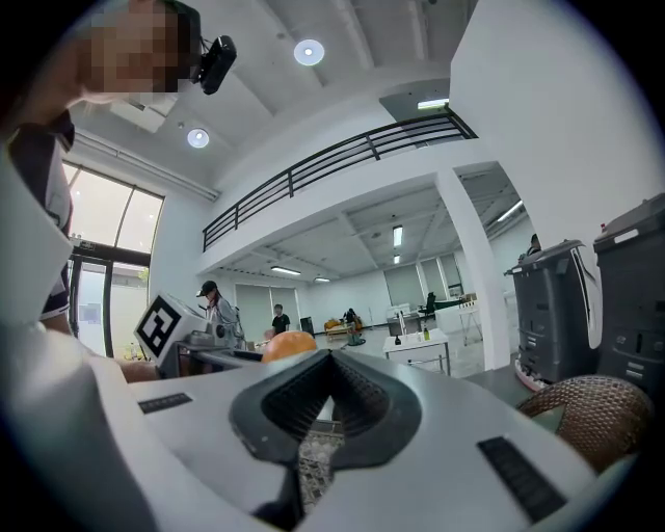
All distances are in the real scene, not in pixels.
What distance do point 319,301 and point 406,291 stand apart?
10.268ft

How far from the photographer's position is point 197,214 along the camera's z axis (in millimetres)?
3369

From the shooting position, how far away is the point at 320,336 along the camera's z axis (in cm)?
556.8

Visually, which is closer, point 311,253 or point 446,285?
point 311,253

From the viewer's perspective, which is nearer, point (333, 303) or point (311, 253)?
point (311, 253)

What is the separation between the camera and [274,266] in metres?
3.876

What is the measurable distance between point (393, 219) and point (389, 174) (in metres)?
1.366

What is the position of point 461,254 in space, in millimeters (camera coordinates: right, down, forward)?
(4972, -658, 4976)

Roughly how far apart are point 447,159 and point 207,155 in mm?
5462

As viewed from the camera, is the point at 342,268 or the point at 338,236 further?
the point at 342,268

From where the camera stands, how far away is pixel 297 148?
2.613 metres

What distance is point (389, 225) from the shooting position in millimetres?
2987

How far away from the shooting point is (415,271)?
5049mm

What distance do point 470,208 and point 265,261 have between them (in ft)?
13.747

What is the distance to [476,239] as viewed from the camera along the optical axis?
1.255 meters

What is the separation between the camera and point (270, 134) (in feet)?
9.572

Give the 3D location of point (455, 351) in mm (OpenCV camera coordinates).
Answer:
(2280, 1485, 2256)
